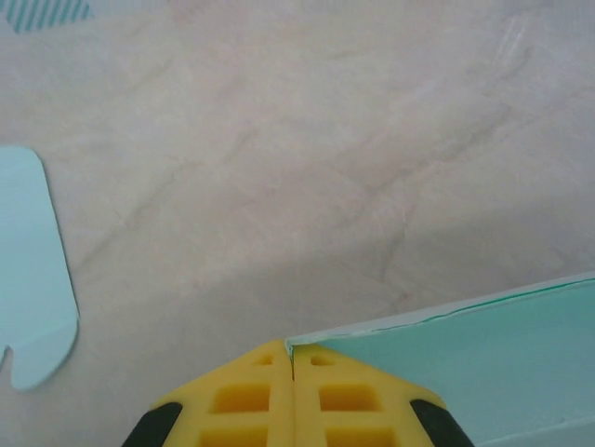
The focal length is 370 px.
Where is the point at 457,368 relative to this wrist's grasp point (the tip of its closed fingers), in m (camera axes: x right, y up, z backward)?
(0.054, -0.012, -0.028)

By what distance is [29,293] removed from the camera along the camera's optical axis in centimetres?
22.9

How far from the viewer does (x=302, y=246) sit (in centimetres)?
24.0

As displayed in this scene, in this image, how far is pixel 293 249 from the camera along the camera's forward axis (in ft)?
0.785

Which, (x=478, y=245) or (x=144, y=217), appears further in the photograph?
(x=144, y=217)

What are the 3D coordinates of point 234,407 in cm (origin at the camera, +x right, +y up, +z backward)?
(-1.2, -3.7, -7.3)

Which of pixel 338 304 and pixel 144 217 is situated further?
pixel 144 217

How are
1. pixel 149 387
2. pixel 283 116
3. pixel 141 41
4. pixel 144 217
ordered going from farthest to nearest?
1. pixel 141 41
2. pixel 283 116
3. pixel 144 217
4. pixel 149 387

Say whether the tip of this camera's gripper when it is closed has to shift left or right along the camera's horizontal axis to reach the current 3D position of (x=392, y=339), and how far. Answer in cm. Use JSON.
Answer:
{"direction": "right", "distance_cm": 2.9}

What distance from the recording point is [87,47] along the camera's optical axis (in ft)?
1.247

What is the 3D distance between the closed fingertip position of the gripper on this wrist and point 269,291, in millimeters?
132

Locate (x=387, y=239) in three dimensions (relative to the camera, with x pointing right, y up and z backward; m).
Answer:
(0.062, -0.010, -0.240)

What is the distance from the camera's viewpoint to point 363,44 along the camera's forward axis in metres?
0.361

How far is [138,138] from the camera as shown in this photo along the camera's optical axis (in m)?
0.302

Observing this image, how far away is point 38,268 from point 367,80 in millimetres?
299

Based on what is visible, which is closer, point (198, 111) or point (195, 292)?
point (195, 292)

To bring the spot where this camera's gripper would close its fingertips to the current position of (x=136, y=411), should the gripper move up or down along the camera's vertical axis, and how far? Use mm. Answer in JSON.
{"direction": "down", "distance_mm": 63}

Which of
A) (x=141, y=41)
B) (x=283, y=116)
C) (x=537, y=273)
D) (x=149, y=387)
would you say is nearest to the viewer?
(x=149, y=387)

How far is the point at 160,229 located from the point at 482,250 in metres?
0.214

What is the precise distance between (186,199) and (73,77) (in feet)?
0.670

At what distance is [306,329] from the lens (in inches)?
8.30

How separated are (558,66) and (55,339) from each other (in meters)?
0.452

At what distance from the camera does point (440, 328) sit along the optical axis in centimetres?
11.1

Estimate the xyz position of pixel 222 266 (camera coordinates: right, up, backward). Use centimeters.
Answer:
(-4.5, -2.7, -23.5)

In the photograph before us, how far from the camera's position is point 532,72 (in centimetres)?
32.7

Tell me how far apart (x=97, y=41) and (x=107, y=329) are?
1.064 ft

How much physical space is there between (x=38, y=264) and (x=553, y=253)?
33.4 cm
